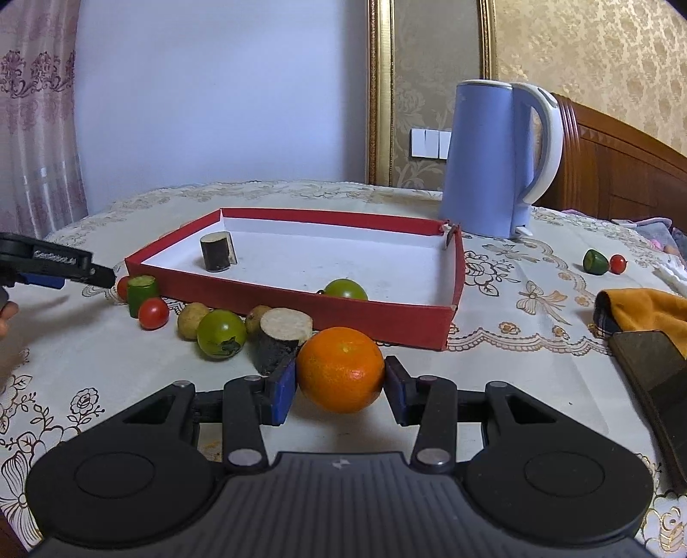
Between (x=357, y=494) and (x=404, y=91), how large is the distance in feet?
3.300

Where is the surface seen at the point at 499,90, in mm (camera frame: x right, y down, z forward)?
(215, -267, 338)

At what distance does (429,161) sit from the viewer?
2.989 ft

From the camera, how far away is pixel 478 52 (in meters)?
0.732

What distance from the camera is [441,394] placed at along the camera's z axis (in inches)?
3.31

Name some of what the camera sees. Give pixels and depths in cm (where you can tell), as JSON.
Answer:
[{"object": "green cylinder", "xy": [141, 294], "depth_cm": 24.4}, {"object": "blue kettle", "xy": [493, 159], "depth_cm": 38.1}, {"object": "small red tomato", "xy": [618, 263]}, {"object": "green tomato", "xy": [220, 334], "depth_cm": 19.6}, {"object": "dark cut cylinder", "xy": [279, 339], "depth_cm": 18.2}, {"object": "orange cloth", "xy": [643, 309]}]

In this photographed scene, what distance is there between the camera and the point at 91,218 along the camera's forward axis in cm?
60.1

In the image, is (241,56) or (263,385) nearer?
(263,385)

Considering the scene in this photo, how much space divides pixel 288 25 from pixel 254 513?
1.177m

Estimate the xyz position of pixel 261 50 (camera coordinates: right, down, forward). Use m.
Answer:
(-0.265, -0.785, 0.829)

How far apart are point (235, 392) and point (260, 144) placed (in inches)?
41.81

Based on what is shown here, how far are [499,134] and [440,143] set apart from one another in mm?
569

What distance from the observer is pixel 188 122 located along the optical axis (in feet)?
3.079

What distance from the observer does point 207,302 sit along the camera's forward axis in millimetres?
261

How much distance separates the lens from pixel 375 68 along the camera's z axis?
0.774 meters

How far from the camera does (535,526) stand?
33 millimetres

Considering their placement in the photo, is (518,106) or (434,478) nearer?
(434,478)

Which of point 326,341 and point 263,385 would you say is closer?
point 263,385
